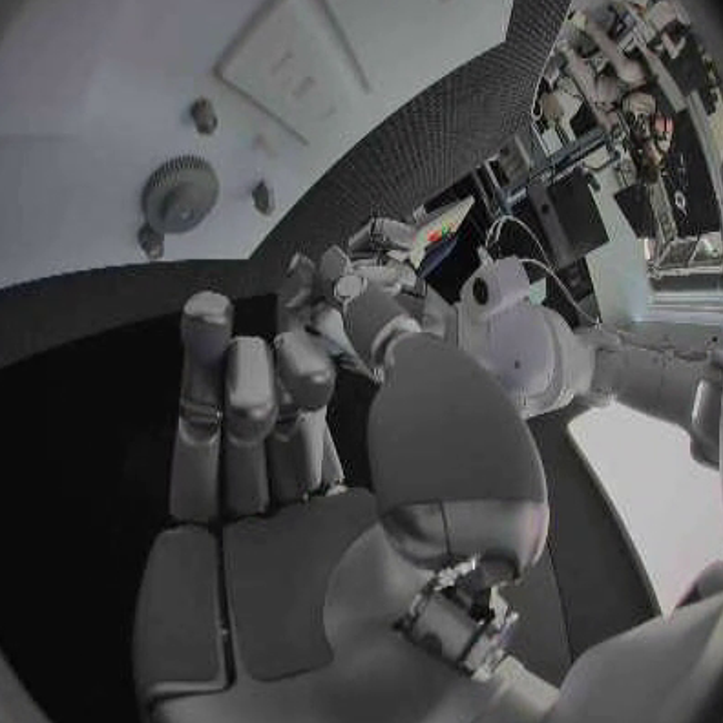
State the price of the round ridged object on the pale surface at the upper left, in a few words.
can't tell from the photo
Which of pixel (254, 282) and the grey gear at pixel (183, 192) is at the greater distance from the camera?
pixel (254, 282)
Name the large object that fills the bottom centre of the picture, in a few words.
a grey robotic hand
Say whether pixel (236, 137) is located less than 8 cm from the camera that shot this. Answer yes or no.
no
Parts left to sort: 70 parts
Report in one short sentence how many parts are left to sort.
There are 70 parts left to sort.
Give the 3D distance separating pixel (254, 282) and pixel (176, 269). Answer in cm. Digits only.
19.4
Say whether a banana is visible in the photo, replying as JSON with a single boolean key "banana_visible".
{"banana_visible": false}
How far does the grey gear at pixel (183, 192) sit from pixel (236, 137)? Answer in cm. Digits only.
5.1
